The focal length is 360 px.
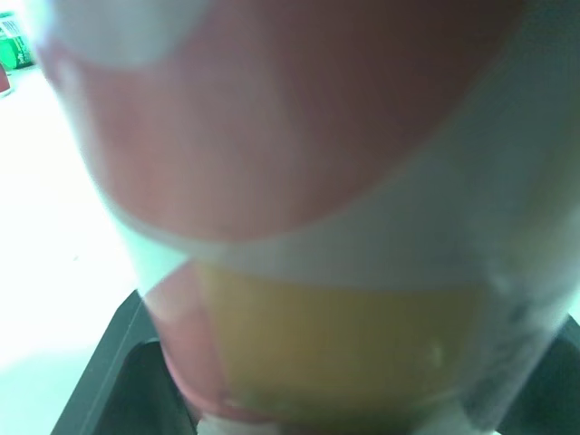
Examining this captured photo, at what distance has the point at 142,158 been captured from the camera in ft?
0.165

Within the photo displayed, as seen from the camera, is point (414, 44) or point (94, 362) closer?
point (414, 44)

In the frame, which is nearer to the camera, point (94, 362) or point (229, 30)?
point (229, 30)

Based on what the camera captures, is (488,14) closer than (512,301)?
Yes

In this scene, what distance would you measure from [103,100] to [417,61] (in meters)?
0.041

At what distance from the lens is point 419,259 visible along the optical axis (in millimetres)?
48

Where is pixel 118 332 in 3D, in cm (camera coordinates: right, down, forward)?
(-3.2, 2.1, 6.5)

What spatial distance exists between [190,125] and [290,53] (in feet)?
0.050

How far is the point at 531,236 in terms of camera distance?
0.052m

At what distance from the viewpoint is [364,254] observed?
0.154 ft

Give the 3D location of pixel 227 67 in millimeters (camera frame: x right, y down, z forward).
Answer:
(-7, -17, 40)

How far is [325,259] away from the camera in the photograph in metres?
0.047

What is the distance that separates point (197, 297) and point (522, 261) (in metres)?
0.050

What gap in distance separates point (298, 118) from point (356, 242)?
0.057 ft

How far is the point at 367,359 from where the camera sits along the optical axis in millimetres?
53

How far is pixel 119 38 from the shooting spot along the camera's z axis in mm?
43

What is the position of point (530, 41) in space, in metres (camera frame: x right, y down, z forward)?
(0.026, -0.019, 0.038)

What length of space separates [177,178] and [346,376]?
3.9cm

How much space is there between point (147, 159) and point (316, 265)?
2.8 cm

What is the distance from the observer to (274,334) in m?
0.053

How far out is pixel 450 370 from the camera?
0.190 ft
